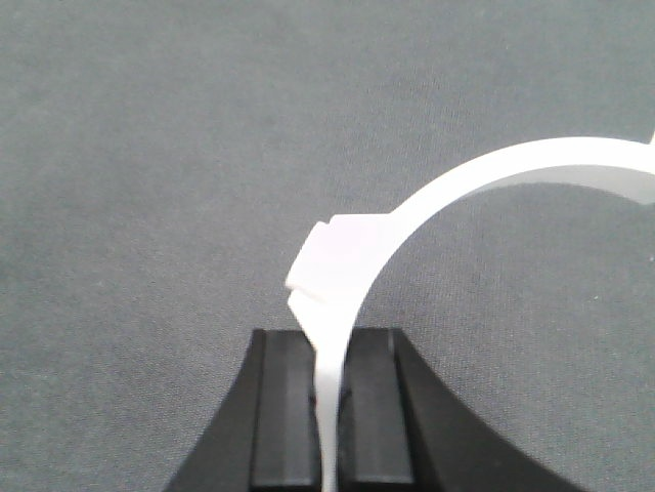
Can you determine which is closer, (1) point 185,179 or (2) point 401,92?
(1) point 185,179

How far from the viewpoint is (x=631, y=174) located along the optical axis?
11.6 cm

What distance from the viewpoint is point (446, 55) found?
48.3cm

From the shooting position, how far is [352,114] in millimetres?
449

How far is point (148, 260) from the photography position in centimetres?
37.6

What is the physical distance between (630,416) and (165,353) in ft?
0.954

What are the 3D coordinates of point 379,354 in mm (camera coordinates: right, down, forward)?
(10, 25, 100)

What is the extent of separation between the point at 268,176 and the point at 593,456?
0.291 meters

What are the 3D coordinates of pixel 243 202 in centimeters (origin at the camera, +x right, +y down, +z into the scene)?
(-6.6, -2.2, 40.2)

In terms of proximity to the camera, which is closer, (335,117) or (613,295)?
(613,295)

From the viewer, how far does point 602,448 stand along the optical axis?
0.297 meters

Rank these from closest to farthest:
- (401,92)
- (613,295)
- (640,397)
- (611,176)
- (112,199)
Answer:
(611,176) < (640,397) < (613,295) < (112,199) < (401,92)

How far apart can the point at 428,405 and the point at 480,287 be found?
0.931ft

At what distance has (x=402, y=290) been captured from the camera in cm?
35.5

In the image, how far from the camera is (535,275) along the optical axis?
0.357 metres

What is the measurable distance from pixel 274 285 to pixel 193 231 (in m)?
0.080

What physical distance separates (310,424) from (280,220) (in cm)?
31.0

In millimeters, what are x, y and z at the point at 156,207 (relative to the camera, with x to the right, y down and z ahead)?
(-134, -18, 403)

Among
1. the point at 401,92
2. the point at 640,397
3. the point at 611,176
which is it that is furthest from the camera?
the point at 401,92

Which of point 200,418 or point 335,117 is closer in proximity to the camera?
point 200,418

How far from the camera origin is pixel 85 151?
437 millimetres

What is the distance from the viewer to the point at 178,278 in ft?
1.206

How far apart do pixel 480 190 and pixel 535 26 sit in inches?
18.10
